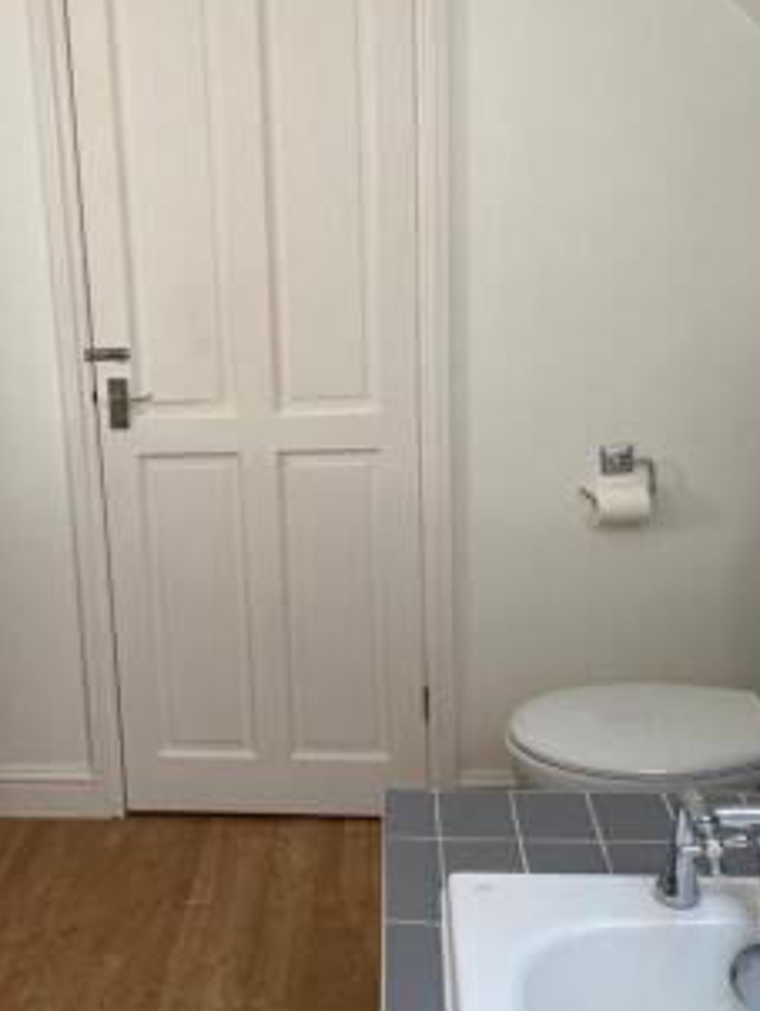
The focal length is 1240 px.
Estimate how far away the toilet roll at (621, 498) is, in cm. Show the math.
Endpoints: (580, 491), (653, 491)
Actual size ≈ 14.8 cm
Size in the image = 653 − 580 = 73 px
Distance from the camera = focal length × actual size / size in the image = 1240 × 14.8 / 73 = 251.4 cm
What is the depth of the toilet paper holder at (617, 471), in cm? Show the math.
Endpoints: (580, 485), (656, 485)
Actual size ≈ 15.9 cm
Size in the image = 656 − 580 = 76 px
Distance from the camera = focal length × actual size / size in the image = 1240 × 15.9 / 76 = 259.4 cm
